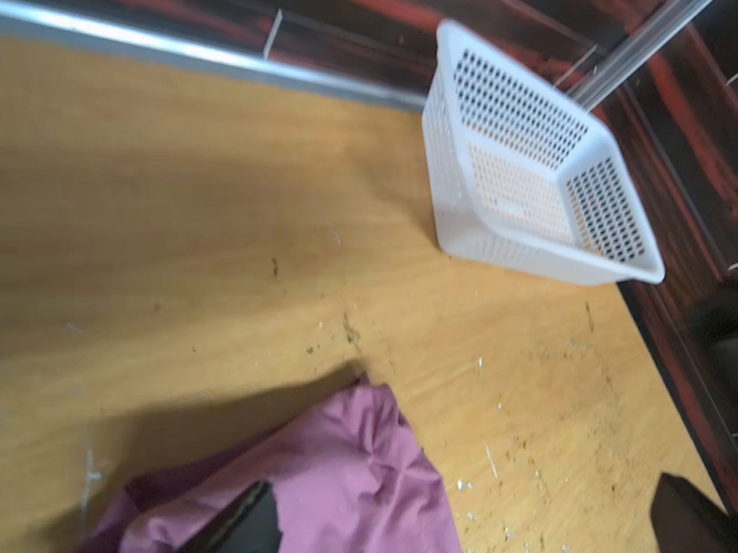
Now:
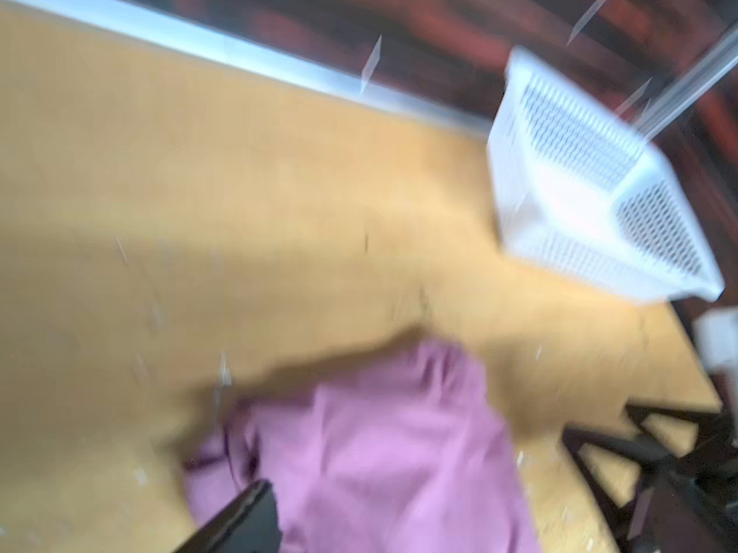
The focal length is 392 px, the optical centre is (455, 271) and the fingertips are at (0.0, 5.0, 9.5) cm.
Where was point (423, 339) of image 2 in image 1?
[347, 391]
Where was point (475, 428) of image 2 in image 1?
[406, 480]
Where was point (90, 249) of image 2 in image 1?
out of view
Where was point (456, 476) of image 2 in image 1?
[387, 536]
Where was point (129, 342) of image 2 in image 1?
out of view
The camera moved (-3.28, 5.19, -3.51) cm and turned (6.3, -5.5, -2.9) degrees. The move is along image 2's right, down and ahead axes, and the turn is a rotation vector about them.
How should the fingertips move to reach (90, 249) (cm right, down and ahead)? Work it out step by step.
In image 1: out of view, so can't triangulate
Estimated depth ≈ 23.5 cm
Right of the camera = (x − centre x) × depth / focal length = (90 − 455) × 23.5 / 392 = -21.9 cm
Down from the camera = (y − centre y) × depth / focal length = (249 − 271) × 23.5 / 392 = -1.3 cm
Offset = (right, down, depth) − fingertips = (-21.9, -1.3, 23.5) − (0.0, 5.0, 9.5) = (-21.9, -6.3, 14.0) cm
Between the fingers? no
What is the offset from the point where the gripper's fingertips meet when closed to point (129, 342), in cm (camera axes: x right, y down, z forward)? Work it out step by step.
In image 1: out of view, so can't triangulate
Estimated depth ≈ 22.6 cm
Right of the camera ≈ -18.9 cm
Down from the camera ≈ 3.8 cm
Offset = (right, down, depth) − fingertips = (-18.9, 3.8, 22.6) − (0.0, 5.0, 9.5) = (-18.9, -1.2, 13.1) cm
Between the fingers? no
